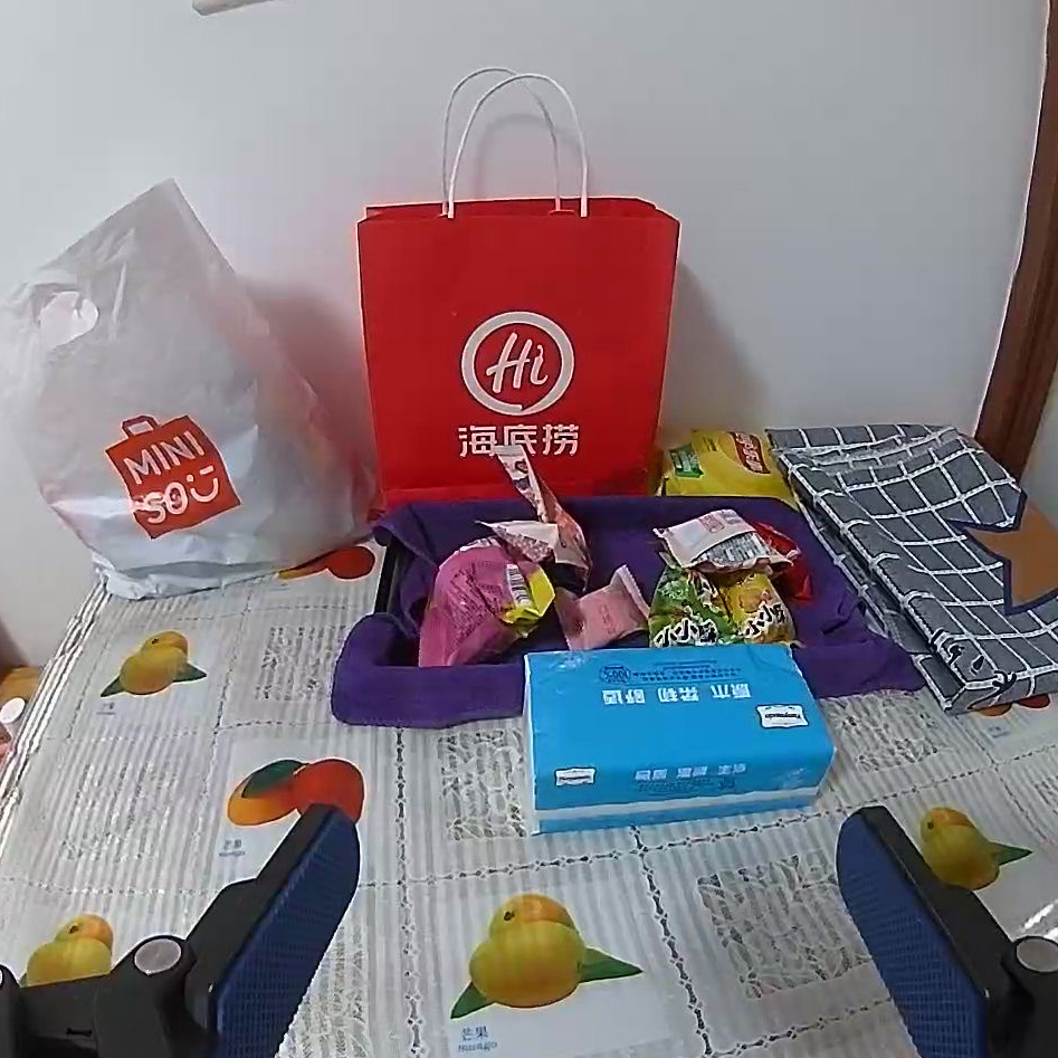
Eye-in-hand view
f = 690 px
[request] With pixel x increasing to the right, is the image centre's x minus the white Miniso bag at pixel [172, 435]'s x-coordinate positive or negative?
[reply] Positive.
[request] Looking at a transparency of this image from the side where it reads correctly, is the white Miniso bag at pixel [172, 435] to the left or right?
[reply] Left.
